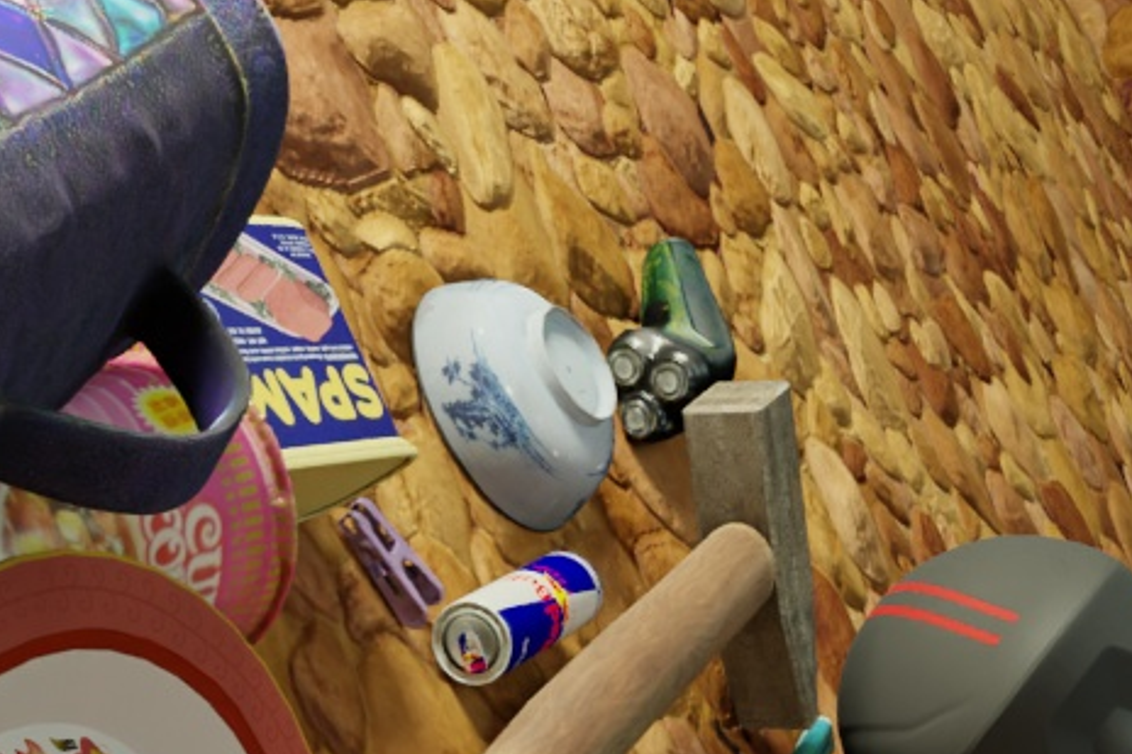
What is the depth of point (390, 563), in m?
0.812
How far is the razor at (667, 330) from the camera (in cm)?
108.8
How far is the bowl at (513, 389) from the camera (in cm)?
94.1
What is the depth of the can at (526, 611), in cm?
86.3
